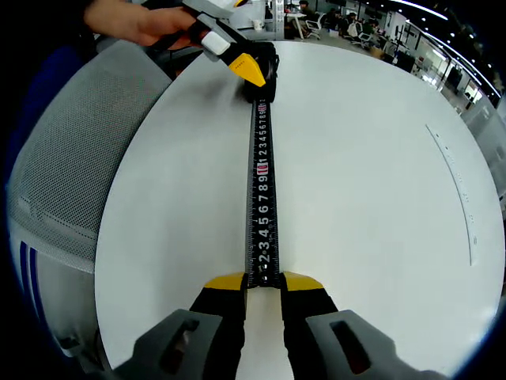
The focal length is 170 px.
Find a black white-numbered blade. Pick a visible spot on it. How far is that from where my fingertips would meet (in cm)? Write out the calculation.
Where the fingertips would meet: at (264, 271), depth ≈ 12.5 cm
Black white-numbered blade: at (262, 256), depth ≈ 11.5 cm
Ahead = object depth - fingertip depth = 11.5 - 12.5 = -1.0 cm
Right of the fingertips ≈ -0.2 cm
Down from the fingertips ≈ -1.7 cm
Straight-line distance = sqrt(ahead^2 + right^2 + down^2) = sqrt((-1.0)^2 + (-0.2)^2 + (-1.7)^2) = 2.0 cm
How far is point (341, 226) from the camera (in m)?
0.14
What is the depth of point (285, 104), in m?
0.22
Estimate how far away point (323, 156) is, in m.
0.17
